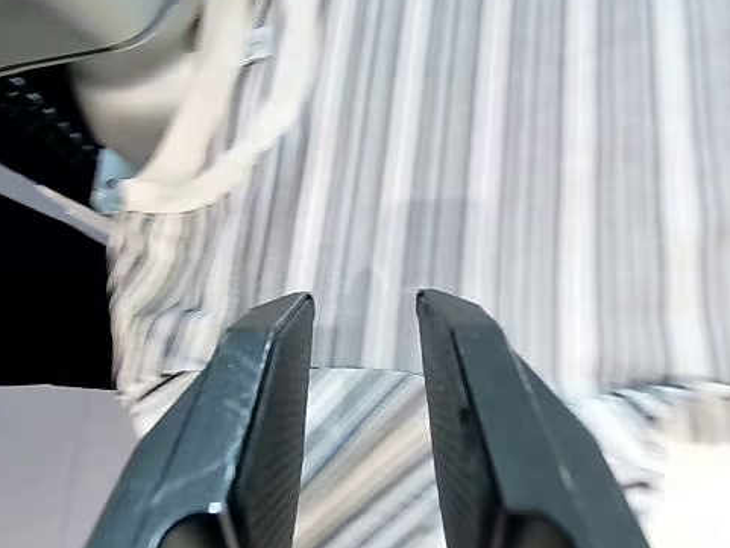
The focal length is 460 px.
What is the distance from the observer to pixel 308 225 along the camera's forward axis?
0.210 m

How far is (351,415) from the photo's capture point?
182mm

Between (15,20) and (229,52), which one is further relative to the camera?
(229,52)

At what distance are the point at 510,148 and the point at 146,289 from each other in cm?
18.1

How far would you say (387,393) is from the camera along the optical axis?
0.595 feet

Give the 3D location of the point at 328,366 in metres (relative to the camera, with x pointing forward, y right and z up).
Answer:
(0.191, -0.015, -0.038)

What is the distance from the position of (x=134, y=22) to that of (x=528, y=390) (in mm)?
212

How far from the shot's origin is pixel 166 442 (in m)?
0.061

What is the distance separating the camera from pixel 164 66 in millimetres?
237

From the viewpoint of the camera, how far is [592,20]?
20.8cm

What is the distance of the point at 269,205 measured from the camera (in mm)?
217

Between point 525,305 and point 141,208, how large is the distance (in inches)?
7.44

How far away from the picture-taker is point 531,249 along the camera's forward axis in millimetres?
186

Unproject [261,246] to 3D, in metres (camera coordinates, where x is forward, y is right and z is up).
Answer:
(0.212, -0.047, 0.013)

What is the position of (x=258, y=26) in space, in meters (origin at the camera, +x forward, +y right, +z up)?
(0.248, -0.057, 0.132)

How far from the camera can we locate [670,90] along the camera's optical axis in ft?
0.633

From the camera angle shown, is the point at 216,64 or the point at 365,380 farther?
the point at 216,64

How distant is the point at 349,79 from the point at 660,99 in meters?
0.137

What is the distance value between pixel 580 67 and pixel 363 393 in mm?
170

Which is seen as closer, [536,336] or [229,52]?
[536,336]

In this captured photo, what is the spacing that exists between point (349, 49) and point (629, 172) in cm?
14.1
